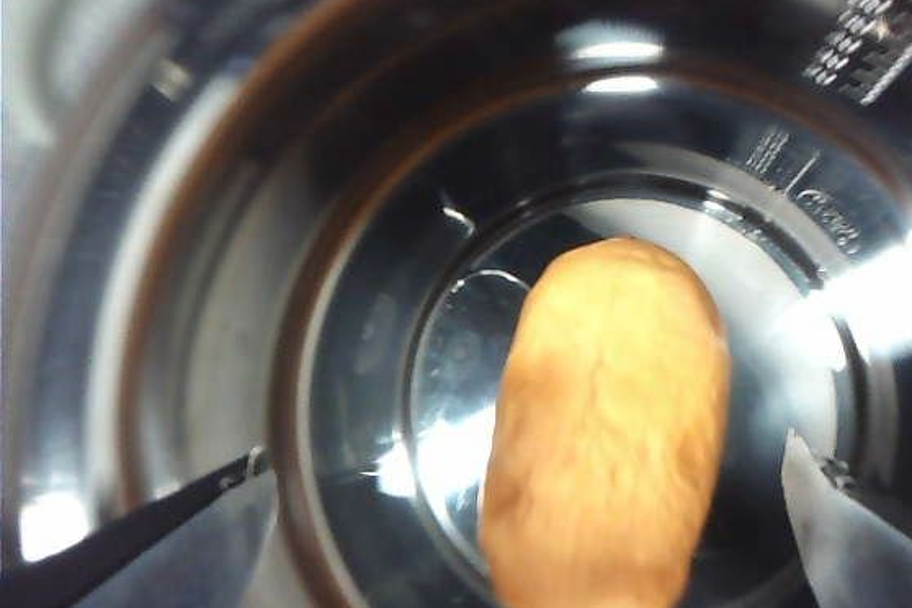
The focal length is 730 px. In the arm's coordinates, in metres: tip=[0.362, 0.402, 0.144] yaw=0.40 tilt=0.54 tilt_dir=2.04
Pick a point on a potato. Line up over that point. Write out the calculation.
Potato: at (608, 445)
Where the gripper would land: (538, 468)
Error right in the image ≈ 0.014 m
Error up in the image ≈ 0.005 m
Image right, in the arm's axes = (cos(yaw), sin(yaw)) = (cos(0.40), sin(0.40)) = (0.921, 0.389)
Image up, in the arm's axes = (-sin(yaw), cos(yaw)) = (-0.389, 0.921)
Move = error right · image right + error up · image up = 0.014 · (0.921, 0.389) + 0.005 · (-0.389, 0.921) = (0.011, 0.010) m
New position = tip + move = (0.362, 0.402) + (0.011, 0.010) = (0.373, 0.412) m
Distance to move = √(0.011² + 0.010²) = 0.015 m
Already lined up (within 0.02 m)? 0.015 < 0.02, so yes
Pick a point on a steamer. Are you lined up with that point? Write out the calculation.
Steamer: at (214, 182)
Where the gripper would land: (538, 468)
Error right in the image ≈ -0.063 m
Error up in the image ≈ 0.054 m
Image right, in the arm's axes = (cos(yaw), sin(yaw)) = (cos(0.40), sin(0.40)) = (0.921, 0.389)
Image up, in the arm's axes = (-sin(yaw), cos(yaw)) = (-0.389, 0.921)
Move = error right · image right + error up · image up = -0.063 · (0.921, 0.389) + 0.054 · (-0.389, 0.921) = (-0.079, 0.025) m
New position = tip + move = (0.362, 0.402) + (-0.079, 0.025) = (0.283, 0.427) m
Distance to move = √((-0.079)² + 0.025²) = 0.083 m
Lined up (within 0.02 m)? 0.083 ≥ 0.02, so no
